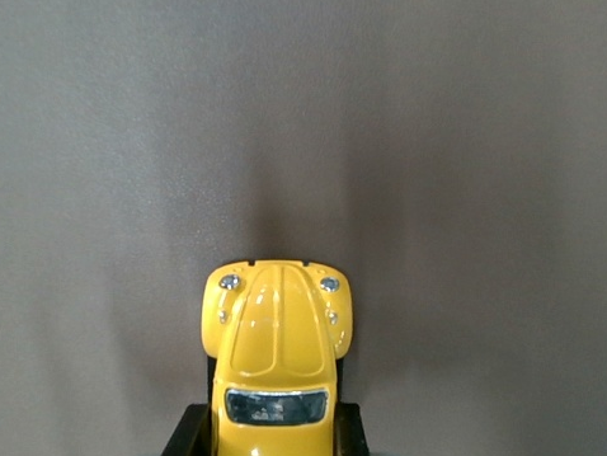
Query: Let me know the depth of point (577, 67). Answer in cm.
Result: 15.9
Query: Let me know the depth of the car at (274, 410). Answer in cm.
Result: 13.5
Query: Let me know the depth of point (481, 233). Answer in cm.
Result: 16.5
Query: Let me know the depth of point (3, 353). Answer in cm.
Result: 16.0
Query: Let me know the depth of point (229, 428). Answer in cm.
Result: 13.4
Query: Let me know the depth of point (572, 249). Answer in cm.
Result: 16.7
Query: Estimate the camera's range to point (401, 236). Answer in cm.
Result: 16.3
